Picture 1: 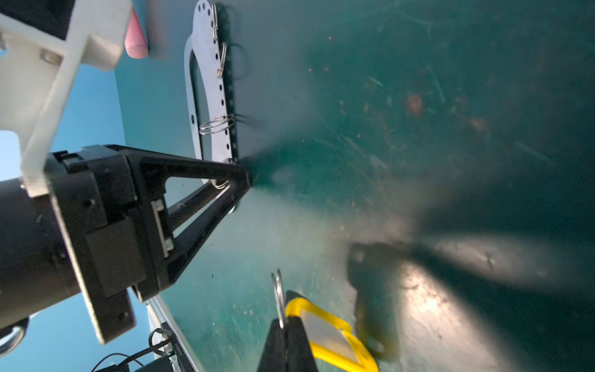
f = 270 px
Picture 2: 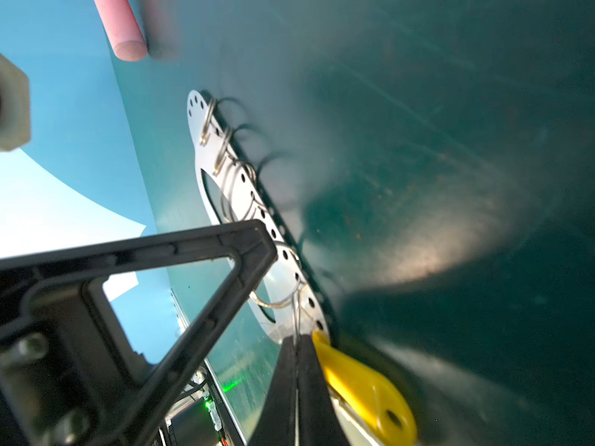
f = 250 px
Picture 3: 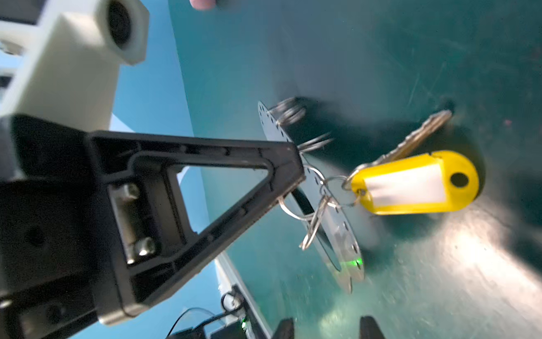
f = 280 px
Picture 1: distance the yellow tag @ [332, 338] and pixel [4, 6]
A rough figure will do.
172 millimeters

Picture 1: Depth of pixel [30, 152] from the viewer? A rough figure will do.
98 millimeters

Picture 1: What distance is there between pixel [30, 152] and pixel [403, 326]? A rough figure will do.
160 millimeters

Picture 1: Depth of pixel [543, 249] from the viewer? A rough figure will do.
74 millimeters

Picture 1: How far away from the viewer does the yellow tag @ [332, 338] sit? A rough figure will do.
117 millimeters

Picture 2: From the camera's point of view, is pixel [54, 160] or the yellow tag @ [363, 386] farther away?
pixel [54, 160]

